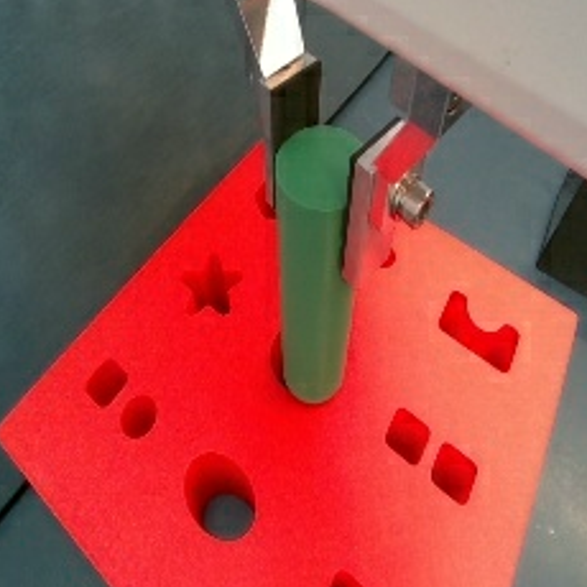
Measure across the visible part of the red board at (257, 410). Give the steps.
Actual size ≈ 23.6 cm
Opposite edges: (85, 335), (524, 528)
Size in pixels = sqrt((524 - 85)^2 + (528 - 335)^2) = 480 px
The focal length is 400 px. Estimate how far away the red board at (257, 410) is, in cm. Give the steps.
Distance from the camera = focal length * actual size / size in pixels = 400 * 23.6 / 480 = 19.7 cm
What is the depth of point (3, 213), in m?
0.22
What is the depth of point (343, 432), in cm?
20.0
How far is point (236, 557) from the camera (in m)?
0.17
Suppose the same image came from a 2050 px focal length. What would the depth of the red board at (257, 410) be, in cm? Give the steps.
Distance from the camera = focal length * actual size / size in pixels = 2050 * 23.6 / 480 = 100.8 cm
